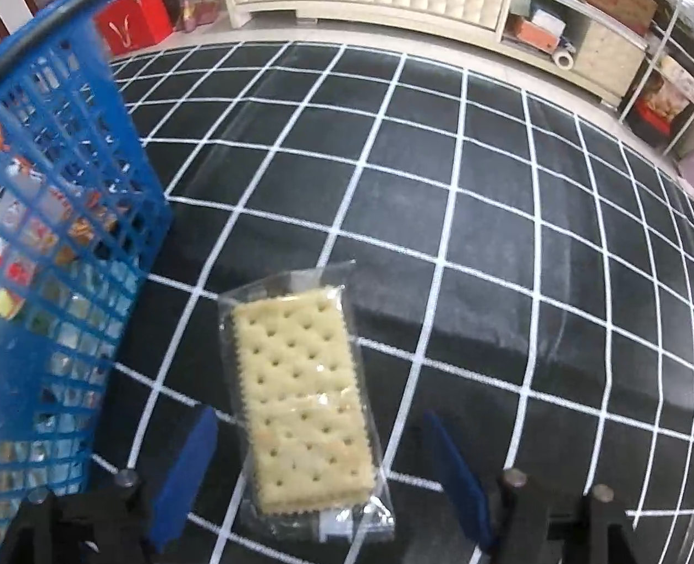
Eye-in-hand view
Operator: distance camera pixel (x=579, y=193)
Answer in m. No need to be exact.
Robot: 0.17
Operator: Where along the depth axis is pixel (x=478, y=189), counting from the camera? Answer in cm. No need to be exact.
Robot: 17
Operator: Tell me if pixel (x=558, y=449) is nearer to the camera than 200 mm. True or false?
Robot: true
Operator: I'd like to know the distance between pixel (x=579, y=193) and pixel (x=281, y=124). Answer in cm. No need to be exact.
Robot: 19
